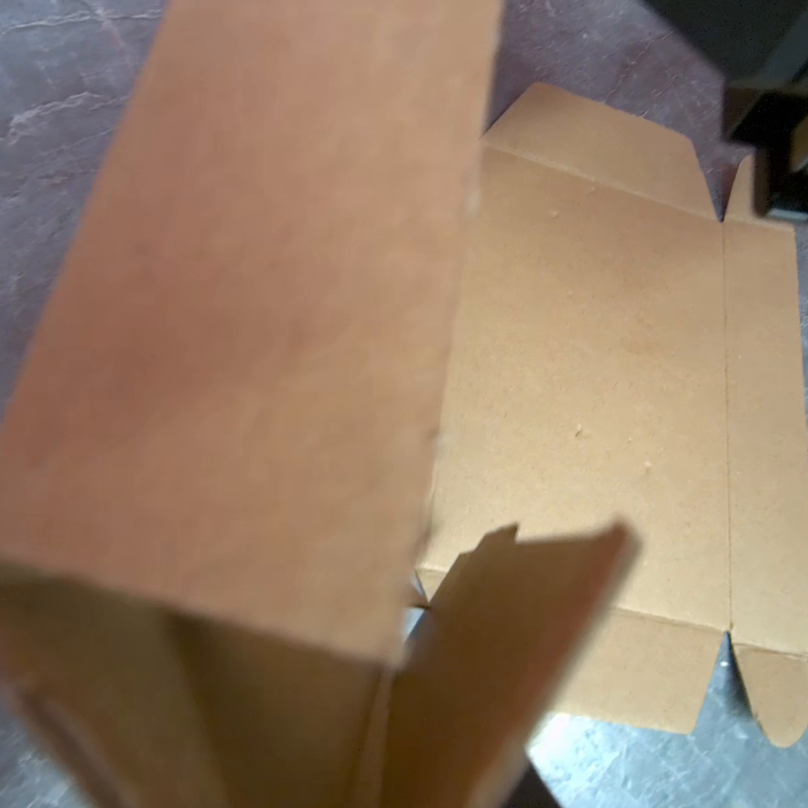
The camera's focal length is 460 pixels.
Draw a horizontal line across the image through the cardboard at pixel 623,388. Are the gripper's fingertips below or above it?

below

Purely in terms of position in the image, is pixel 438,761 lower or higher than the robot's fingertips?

lower

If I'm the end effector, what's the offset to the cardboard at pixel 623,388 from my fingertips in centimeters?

right 11.8 centimetres / up 0.1 centimetres / forward 12.5 centimetres

